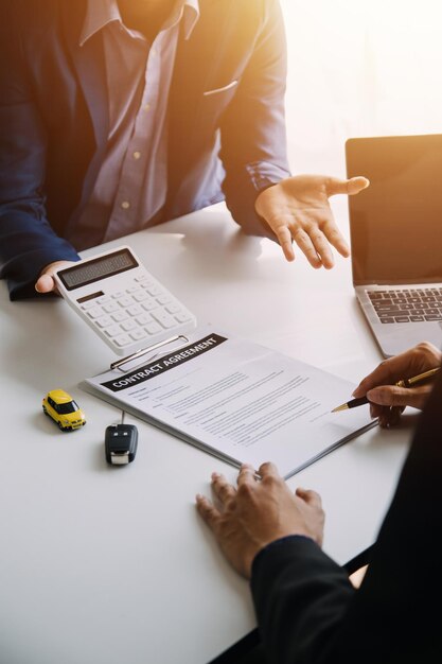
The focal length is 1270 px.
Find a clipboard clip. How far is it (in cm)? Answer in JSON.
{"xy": [147, 352], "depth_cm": 153.8}
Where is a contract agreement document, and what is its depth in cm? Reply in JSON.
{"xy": [237, 401], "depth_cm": 143.0}
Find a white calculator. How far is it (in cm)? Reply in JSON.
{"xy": [123, 301], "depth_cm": 157.7}
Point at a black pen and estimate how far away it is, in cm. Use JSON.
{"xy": [399, 384], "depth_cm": 139.4}
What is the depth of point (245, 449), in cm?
135.0
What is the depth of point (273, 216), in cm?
178.7
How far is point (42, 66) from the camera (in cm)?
189.8
